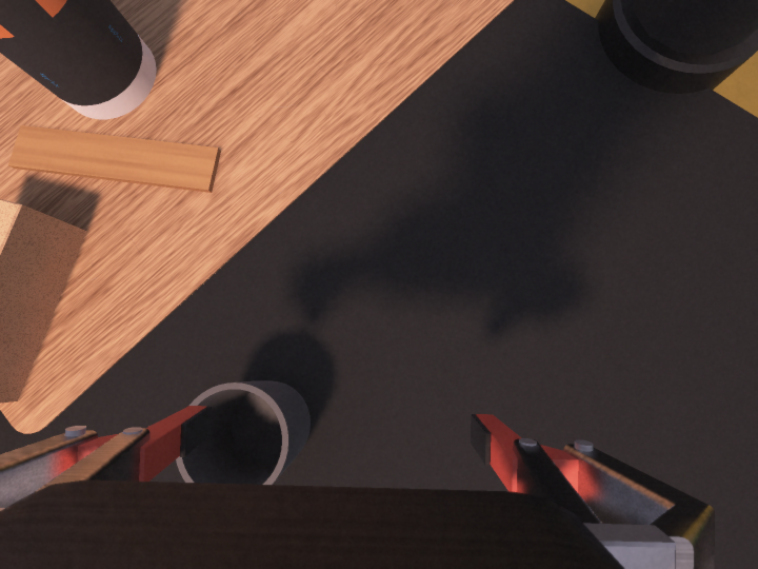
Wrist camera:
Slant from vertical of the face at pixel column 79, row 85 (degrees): 0
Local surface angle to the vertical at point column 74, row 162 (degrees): 90
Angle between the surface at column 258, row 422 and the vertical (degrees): 90
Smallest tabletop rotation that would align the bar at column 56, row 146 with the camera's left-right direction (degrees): 8
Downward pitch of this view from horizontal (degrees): 79
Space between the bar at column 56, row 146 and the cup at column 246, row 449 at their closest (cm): 11.8
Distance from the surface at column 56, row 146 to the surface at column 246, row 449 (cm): 22.2
